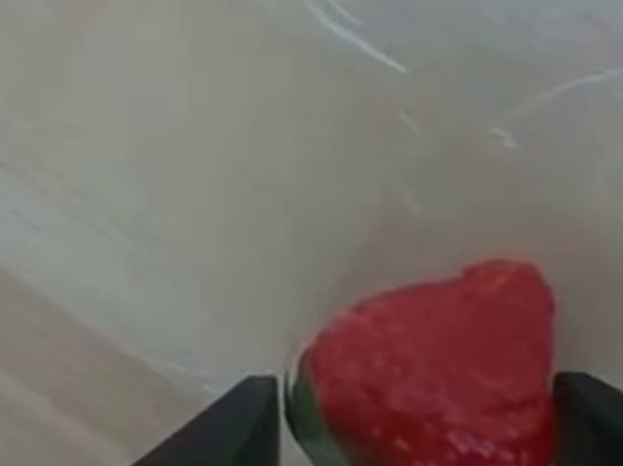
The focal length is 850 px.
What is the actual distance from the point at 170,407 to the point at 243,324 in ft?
0.057

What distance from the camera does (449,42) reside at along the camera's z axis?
111 millimetres

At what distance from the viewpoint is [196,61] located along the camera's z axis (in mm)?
117

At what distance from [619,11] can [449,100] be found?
0.024 m

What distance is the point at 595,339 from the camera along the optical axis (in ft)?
0.368

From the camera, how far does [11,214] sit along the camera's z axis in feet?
0.411

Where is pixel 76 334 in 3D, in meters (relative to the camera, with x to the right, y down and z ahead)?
(-0.035, 0.015, 0.126)

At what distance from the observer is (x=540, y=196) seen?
0.364 ft

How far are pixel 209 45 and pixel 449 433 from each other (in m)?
0.061

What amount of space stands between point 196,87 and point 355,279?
34mm

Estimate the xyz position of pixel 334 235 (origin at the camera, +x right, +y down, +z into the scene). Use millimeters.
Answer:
(3, 0, 117)

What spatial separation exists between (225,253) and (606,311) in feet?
0.173

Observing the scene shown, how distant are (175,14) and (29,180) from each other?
3.2 cm

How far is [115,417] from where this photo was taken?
127mm

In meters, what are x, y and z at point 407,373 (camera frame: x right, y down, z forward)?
(0.011, 0.016, 0.095)

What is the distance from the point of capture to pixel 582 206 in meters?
0.110

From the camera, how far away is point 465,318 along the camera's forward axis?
3.97 inches

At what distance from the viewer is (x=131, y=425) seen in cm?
12.7
